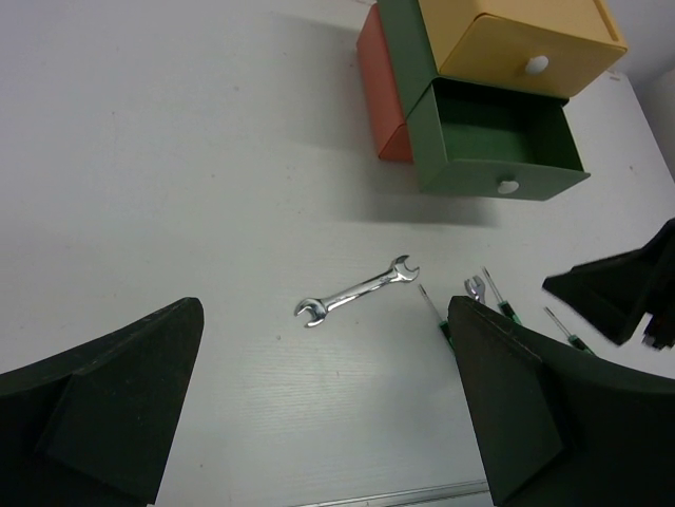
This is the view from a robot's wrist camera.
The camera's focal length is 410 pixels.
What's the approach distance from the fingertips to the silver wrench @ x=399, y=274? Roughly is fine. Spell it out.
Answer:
eight inches
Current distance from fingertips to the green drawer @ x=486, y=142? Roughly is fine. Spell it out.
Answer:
sixteen inches
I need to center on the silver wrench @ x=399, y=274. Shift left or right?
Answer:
right
